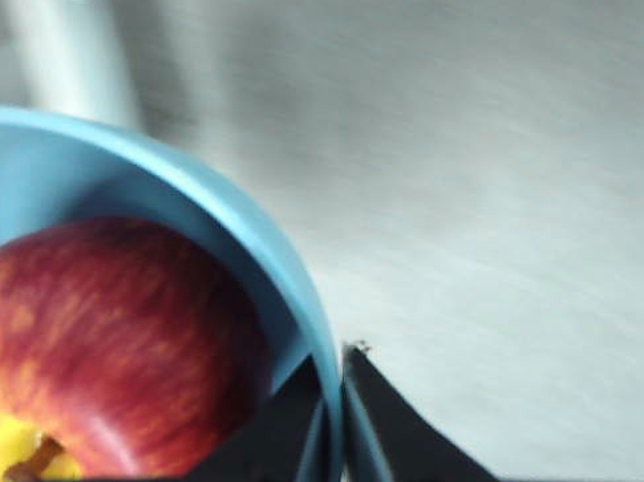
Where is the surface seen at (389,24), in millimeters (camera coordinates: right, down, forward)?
(28, -88, 244)

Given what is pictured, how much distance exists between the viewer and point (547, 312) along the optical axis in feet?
0.79

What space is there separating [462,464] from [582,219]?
0.17m

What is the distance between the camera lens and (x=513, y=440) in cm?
25.3

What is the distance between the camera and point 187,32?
0.888 ft

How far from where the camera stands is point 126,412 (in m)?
0.11

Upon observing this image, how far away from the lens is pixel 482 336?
0.822ft

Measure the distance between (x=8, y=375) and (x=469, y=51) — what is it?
0.20 metres

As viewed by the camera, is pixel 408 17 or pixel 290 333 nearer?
pixel 290 333

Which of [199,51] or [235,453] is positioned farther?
[199,51]

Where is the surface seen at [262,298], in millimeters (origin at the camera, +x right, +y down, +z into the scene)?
(-14, 14, 143)

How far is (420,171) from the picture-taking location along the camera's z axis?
249mm

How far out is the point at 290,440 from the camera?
8.8 cm

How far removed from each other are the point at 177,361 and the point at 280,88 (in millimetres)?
174

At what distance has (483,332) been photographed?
250 mm

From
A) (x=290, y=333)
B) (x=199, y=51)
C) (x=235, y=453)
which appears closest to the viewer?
(x=235, y=453)

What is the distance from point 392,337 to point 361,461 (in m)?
0.17

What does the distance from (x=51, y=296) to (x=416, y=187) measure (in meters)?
0.17

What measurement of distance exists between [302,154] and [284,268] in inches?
6.42

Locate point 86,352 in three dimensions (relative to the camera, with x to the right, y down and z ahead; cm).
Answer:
(-4.2, 2.0, 10.8)

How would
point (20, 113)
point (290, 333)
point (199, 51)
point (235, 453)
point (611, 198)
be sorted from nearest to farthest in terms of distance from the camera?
point (235, 453) → point (20, 113) → point (290, 333) → point (611, 198) → point (199, 51)

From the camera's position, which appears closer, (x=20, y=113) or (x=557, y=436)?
(x=20, y=113)

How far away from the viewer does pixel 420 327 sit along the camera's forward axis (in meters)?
0.26
